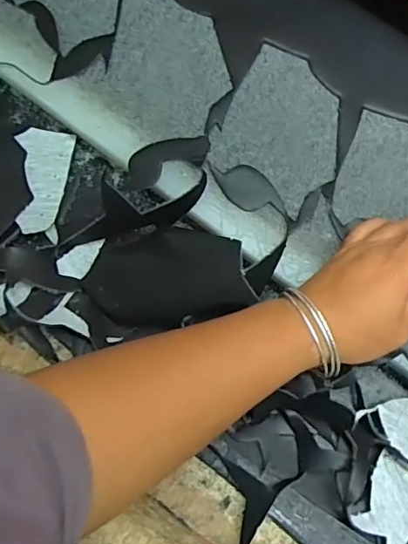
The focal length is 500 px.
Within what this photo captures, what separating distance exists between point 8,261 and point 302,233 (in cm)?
23.0

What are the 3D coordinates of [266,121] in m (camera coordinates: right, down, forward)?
(0.056, -0.131, 0.411)

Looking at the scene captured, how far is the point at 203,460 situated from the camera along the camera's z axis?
380mm

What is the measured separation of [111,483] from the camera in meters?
0.277

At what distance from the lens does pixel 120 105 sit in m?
0.425

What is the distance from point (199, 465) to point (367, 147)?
0.285m

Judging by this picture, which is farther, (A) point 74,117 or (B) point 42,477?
(A) point 74,117

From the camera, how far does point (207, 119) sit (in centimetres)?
41.7

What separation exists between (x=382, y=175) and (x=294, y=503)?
0.860ft

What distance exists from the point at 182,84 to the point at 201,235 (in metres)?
0.132

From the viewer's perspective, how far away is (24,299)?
41.1 cm

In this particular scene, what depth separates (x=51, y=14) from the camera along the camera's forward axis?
444 millimetres

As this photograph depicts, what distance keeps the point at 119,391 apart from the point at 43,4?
1.181ft

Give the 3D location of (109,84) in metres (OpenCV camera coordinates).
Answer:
(-0.079, -0.165, 0.430)

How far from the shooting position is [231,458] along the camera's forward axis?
14.94 inches

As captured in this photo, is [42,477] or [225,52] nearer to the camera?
[42,477]

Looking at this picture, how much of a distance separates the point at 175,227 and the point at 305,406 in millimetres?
178

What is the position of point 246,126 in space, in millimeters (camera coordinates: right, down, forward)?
(39, -126, 412)

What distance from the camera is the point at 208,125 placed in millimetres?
416

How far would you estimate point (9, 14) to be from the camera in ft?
1.490
